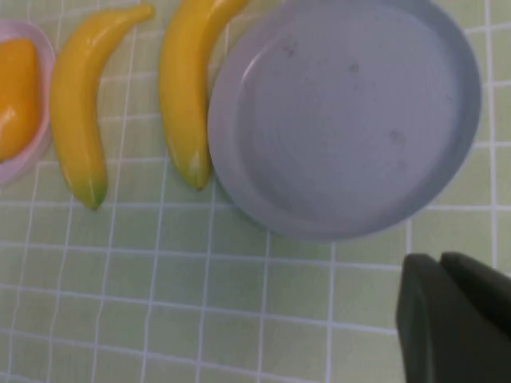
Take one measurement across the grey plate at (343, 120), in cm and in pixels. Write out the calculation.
Actual size ≈ 19.1 cm
Edge pixels: (208, 120), (479, 120)
Size in the image = 479 − 208 = 271 px
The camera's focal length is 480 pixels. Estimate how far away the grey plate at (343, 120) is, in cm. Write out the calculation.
Distance = focal length × actual size / size in the image = 480 × 19.1 / 271 = 33.8 cm
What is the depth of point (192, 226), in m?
0.39
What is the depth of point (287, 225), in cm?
34.9
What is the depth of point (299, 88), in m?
0.38
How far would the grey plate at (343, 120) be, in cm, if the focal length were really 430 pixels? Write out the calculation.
Distance = focal length × actual size / size in the image = 430 × 19.1 / 271 = 30.3 cm
